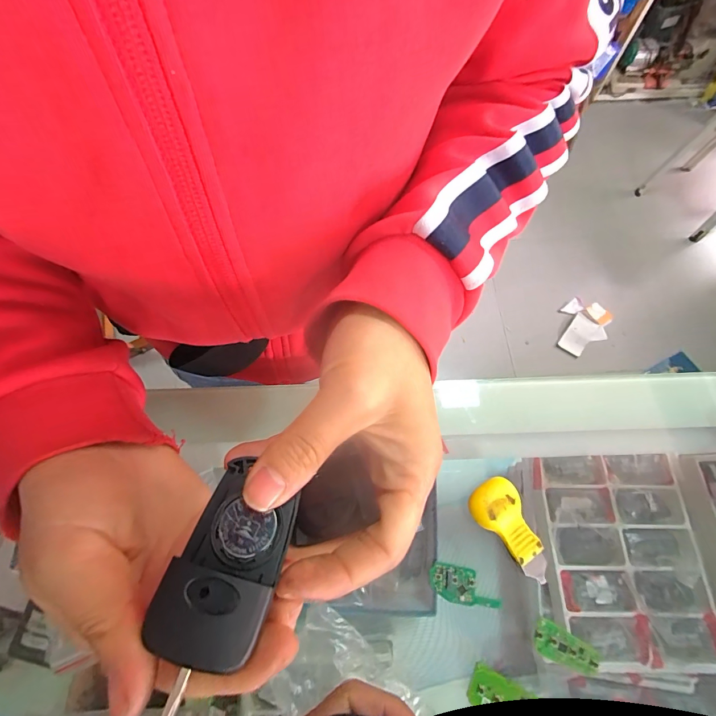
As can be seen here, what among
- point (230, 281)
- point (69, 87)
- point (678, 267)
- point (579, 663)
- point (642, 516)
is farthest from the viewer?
point (678, 267)

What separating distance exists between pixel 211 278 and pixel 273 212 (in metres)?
0.041

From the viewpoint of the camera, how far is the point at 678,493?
0.440 meters

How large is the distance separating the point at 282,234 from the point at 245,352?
162 mm

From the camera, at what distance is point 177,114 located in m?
0.111

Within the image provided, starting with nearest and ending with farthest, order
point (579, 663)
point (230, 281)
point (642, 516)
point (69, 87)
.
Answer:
point (69, 87)
point (230, 281)
point (579, 663)
point (642, 516)

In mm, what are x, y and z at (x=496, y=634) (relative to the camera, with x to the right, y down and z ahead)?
(185, 370, 475)

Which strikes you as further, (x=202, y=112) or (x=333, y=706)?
(x=333, y=706)

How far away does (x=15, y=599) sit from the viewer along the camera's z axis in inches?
18.43

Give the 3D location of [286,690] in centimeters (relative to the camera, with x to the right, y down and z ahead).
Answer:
(-4.3, 20.0, 21.4)

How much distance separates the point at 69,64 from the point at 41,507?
0.137 m

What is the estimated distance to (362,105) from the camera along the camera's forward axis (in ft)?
0.401

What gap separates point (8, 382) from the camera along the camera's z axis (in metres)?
0.151

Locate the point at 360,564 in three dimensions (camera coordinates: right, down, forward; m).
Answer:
(0.001, 0.074, 0.127)

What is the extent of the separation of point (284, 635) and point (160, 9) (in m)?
0.187

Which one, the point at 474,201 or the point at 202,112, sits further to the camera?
the point at 474,201

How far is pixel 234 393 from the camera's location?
29.9cm

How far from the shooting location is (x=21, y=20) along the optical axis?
0.089 meters

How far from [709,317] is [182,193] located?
6.284 ft

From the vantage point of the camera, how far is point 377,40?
0.110 meters

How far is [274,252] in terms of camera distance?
0.519 feet

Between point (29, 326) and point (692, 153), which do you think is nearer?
point (29, 326)

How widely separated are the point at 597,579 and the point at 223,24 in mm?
568
